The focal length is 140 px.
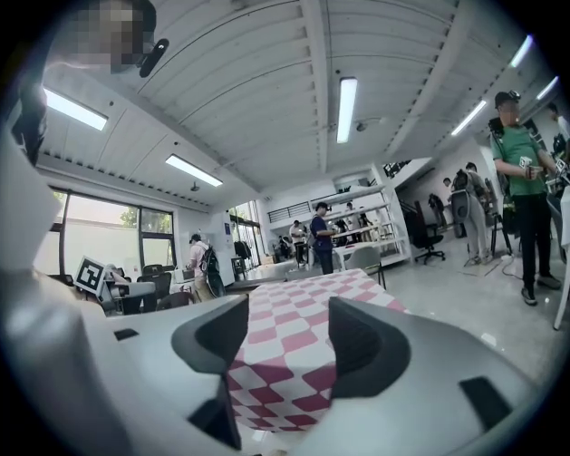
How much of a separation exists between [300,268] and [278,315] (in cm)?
379.4

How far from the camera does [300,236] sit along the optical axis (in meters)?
4.754

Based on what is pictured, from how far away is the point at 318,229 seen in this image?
2217mm

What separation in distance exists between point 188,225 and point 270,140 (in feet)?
10.250

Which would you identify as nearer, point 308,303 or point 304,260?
point 308,303

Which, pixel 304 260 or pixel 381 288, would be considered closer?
pixel 381 288

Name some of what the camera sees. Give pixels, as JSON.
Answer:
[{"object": "hanging cloth", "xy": [290, 360]}]

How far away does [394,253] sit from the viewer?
304.1cm

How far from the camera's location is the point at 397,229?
9.327ft

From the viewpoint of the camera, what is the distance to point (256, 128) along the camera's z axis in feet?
6.235

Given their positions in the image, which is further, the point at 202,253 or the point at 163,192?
the point at 163,192

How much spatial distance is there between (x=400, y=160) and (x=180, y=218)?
6.452m

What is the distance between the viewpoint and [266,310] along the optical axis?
0.501 metres

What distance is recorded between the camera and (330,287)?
59.9cm

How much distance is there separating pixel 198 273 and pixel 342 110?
3.293 metres

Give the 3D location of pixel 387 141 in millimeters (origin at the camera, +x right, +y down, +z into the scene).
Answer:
(2554, -2177, 2600)

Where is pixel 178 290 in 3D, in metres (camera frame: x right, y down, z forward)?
(-1.965, 1.147, 2.018)

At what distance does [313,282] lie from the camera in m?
0.749
